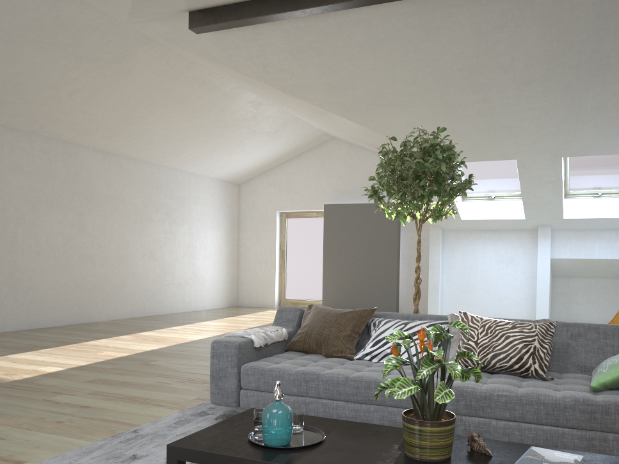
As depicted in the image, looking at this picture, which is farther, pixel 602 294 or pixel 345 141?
pixel 345 141

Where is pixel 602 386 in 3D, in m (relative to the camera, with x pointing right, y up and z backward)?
(1.43, -0.75, -2.64)

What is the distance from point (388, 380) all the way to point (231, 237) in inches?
435

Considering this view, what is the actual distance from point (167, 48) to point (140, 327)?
3.99 meters

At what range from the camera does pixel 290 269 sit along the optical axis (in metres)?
12.7

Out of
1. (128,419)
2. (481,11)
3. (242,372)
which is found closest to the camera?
(242,372)

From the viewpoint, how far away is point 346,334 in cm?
363

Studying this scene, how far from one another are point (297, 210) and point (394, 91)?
5.85 meters

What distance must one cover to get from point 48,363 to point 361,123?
4.71 metres

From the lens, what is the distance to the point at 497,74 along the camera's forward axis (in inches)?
249

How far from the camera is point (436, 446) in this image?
189cm

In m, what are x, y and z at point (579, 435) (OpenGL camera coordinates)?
(1.26, -0.94, -2.51)

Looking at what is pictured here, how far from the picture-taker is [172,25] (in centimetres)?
665

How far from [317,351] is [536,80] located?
14.2 feet

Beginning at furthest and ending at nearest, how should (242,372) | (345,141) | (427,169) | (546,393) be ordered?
1. (345,141)
2. (427,169)
3. (242,372)
4. (546,393)

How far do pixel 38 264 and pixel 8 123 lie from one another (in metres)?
1.95

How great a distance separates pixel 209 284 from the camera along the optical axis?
1208 centimetres

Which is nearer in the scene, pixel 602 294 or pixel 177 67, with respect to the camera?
pixel 177 67

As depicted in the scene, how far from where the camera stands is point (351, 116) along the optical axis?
7.57 meters

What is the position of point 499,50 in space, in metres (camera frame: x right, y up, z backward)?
(1.99, 1.89, -5.99)

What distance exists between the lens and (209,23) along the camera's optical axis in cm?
620

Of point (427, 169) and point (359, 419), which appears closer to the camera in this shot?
point (359, 419)

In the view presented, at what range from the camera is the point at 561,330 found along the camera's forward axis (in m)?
3.30
